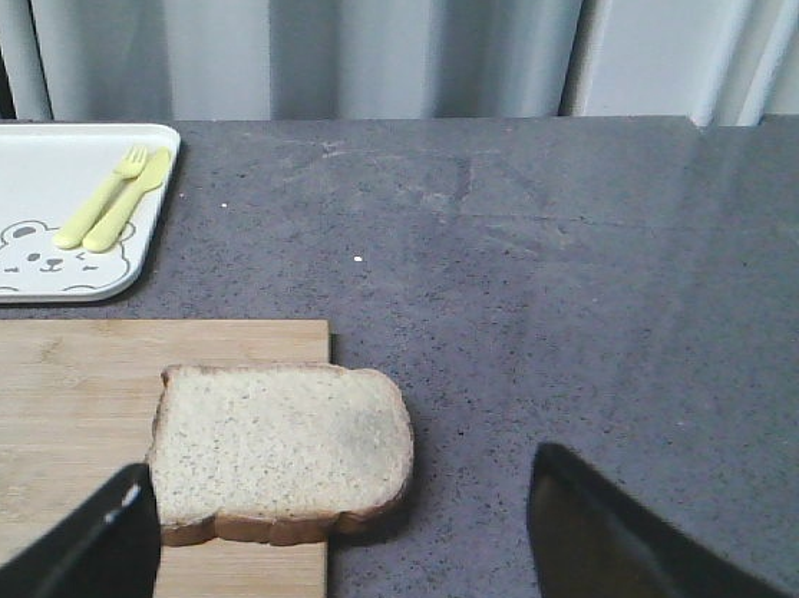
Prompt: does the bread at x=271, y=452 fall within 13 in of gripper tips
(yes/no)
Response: Yes.

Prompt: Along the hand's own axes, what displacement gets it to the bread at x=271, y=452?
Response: 1.5 in to the left, then 4.9 in down, then 8.5 in forward.

